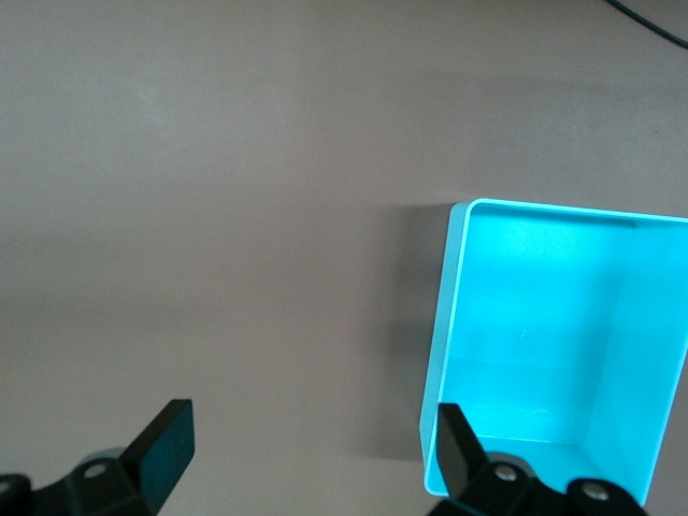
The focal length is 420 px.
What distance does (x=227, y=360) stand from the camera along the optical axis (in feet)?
1.733

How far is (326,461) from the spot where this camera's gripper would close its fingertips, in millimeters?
447

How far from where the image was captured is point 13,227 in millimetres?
496

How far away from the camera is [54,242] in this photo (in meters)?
0.500

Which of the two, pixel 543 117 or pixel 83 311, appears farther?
pixel 83 311

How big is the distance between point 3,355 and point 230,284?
1.028 feet

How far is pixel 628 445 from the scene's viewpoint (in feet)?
1.569

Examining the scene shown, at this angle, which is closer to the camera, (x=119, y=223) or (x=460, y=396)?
(x=119, y=223)

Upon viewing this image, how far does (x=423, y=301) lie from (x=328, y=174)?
0.191 metres

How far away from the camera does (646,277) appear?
0.470 metres

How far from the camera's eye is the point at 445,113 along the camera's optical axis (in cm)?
46.6

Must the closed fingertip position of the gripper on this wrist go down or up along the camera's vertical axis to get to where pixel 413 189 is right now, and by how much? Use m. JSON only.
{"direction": "up", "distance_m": 0.141}

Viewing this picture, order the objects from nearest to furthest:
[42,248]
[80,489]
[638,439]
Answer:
[80,489] < [638,439] < [42,248]

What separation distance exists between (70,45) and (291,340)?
418 mm

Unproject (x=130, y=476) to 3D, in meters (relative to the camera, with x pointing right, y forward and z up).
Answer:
(-0.058, 0.111, -0.059)

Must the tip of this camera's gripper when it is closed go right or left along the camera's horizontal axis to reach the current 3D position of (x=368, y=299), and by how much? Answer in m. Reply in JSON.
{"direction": "right", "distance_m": 0.037}

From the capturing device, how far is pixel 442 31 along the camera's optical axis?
44.9 cm

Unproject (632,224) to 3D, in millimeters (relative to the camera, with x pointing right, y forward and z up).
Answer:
(337, 486, 42)

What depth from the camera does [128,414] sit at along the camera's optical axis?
1.788 ft

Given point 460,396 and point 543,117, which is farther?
point 460,396

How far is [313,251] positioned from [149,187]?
20.5 centimetres

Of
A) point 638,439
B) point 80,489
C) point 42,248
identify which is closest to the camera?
point 80,489

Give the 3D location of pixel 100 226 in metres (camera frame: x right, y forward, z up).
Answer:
(-0.295, 0.495, 0.040)

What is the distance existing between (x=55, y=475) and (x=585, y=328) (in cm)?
72.8

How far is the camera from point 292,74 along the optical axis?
1.509 feet

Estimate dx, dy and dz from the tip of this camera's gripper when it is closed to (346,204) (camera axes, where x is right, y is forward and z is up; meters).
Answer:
(0.011, 0.324, 0.124)

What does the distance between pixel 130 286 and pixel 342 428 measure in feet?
1.063
